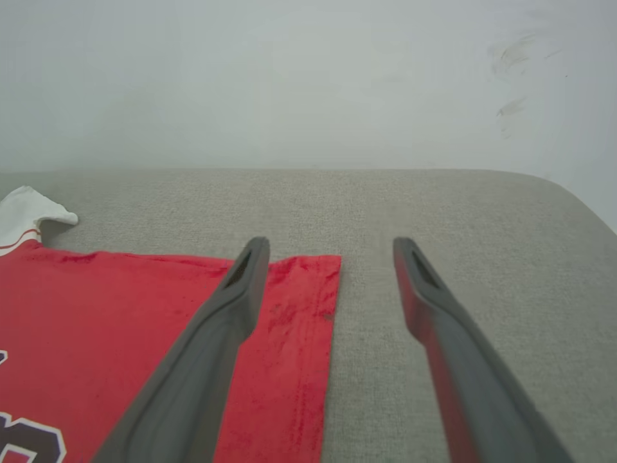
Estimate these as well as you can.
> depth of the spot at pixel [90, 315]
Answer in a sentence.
The distance from the camera to the spot at pixel [90, 315] is 24.9 cm.
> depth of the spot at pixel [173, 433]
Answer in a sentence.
The distance from the camera to the spot at pixel [173, 433] is 5.7 cm.
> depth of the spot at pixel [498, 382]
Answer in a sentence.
The distance from the camera to the spot at pixel [498, 382] is 6.0 cm.
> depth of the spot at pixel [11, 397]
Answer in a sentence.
The distance from the camera to the spot at pixel [11, 397] is 20.5 cm.
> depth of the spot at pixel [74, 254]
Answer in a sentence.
The distance from the camera to the spot at pixel [74, 254] is 30.2 cm.
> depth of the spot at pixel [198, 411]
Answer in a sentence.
The distance from the camera to the spot at pixel [198, 411] is 6.1 cm.
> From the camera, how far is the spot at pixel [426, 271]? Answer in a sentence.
The camera sees the spot at pixel [426, 271] at a depth of 8.9 cm.
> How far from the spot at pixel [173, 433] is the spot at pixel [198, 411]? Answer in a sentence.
The distance of the spot at pixel [198, 411] from the spot at pixel [173, 433] is about 0.6 cm.
